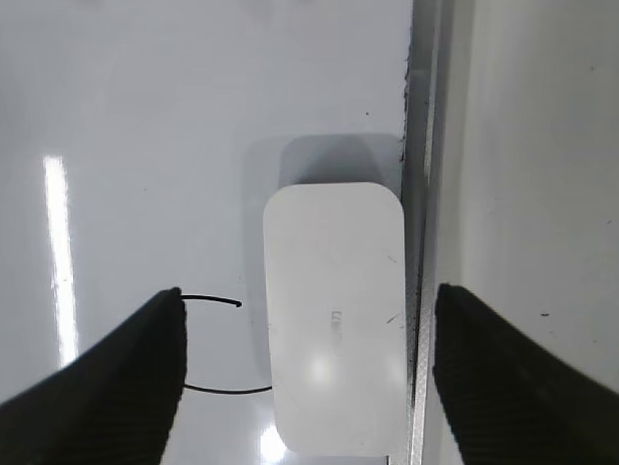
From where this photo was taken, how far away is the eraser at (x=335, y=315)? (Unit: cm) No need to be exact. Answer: 21
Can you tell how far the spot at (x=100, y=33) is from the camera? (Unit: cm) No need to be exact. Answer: 22
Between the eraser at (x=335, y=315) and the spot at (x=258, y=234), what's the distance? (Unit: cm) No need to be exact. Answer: 6
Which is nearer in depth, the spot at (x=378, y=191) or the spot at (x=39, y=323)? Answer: spot at (x=378, y=191)
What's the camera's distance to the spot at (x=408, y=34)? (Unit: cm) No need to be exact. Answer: 21
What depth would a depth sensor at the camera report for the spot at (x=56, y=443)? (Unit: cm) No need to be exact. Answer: 7
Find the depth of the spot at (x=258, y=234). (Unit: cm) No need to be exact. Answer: 24
